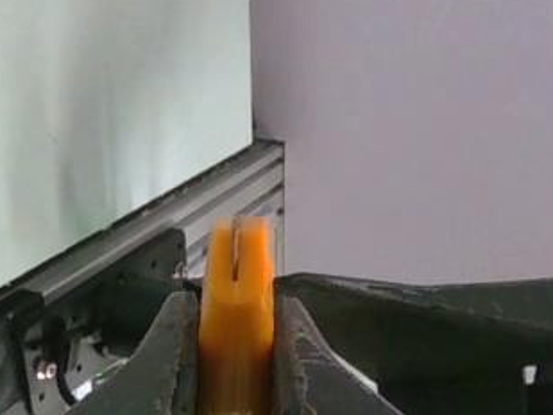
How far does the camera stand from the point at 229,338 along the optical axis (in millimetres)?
109

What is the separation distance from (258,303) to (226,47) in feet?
2.030

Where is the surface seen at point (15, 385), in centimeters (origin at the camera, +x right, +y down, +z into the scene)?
(-17.5, 11.9, 50.4)

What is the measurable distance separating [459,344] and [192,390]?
0.480ft

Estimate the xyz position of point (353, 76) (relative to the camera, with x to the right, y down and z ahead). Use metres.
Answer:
(0.074, -0.129, 0.761)

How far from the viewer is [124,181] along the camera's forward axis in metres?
0.593

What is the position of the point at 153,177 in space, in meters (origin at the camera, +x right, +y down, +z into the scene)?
(-0.102, -0.024, 0.628)

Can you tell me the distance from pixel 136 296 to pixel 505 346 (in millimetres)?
374

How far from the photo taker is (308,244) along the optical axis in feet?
2.793

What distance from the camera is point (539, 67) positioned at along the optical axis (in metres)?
0.684

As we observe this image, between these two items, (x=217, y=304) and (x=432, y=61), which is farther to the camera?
(x=432, y=61)

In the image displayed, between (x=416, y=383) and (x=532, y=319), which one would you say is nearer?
(x=532, y=319)

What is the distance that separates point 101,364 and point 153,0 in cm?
28.0

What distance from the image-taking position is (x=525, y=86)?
0.695 metres

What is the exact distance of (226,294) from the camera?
109mm

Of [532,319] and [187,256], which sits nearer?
[532,319]

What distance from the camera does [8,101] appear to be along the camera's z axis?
468 millimetres

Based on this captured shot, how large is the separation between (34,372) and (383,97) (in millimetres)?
423

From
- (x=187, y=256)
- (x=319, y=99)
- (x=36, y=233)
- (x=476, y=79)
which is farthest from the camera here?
(x=319, y=99)

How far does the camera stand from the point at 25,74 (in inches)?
18.88

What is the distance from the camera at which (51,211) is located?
20.48 inches

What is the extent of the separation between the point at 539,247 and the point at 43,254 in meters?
0.464

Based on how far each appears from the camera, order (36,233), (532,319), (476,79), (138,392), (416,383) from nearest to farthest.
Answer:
(138,392), (532,319), (416,383), (36,233), (476,79)
